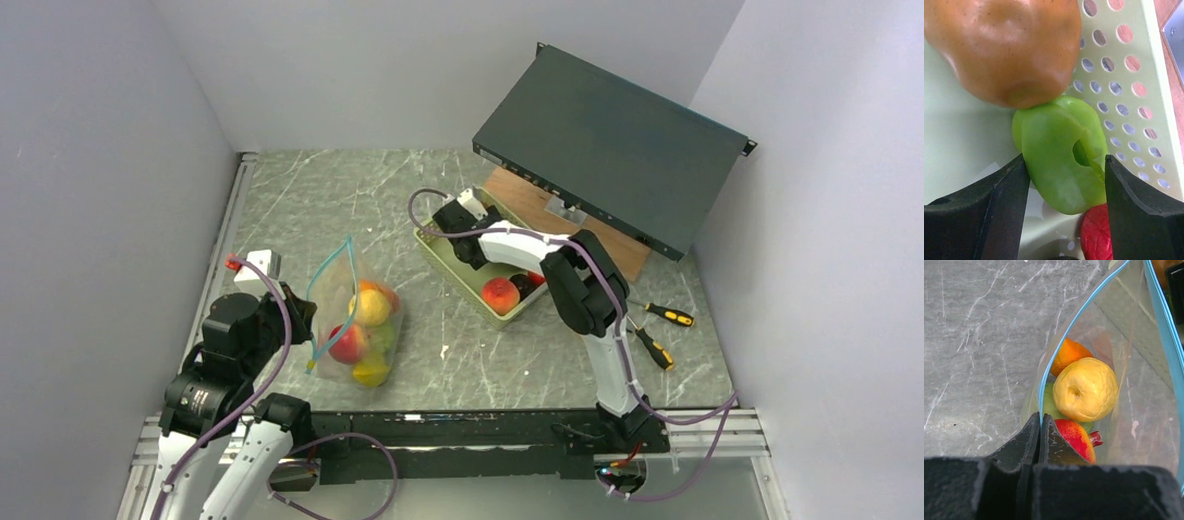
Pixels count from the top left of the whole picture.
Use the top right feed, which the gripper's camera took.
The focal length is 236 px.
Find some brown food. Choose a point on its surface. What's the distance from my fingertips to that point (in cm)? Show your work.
Where the fingertips would meet: pixel (1067, 158), depth ≈ 14.9 cm
Brown food: pixel (999, 49), depth ≈ 8.8 cm
Forward = object depth - fingertip depth = 8.8 - 14.9 = -6.1 cm
Right of the fingertips ≈ -2.3 cm
Down from the fingertips ≈ -4.9 cm
Straight-line distance = √(forward² + right² + down²) = √((-6.1)² + (-2.3)² + (-4.9)²) = 8.2 cm
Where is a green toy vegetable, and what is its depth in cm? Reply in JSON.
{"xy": [1051, 141], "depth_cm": 12.4}
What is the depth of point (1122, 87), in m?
0.12
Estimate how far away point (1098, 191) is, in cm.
14.8
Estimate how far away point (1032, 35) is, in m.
0.09
